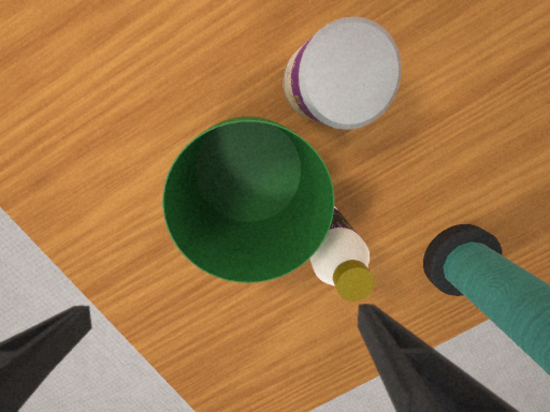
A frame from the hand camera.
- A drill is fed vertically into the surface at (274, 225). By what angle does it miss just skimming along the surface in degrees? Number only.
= 4
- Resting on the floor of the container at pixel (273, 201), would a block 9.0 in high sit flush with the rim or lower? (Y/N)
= N.
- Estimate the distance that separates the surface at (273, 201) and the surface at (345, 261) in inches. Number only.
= 5.0
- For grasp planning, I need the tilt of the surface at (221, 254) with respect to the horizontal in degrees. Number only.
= 89
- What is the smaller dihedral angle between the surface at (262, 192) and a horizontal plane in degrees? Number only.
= 0
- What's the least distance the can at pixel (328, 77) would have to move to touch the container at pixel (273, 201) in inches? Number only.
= 0.7
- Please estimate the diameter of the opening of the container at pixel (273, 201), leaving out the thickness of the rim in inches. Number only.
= 4.8
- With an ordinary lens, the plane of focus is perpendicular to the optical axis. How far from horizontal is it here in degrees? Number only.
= 19
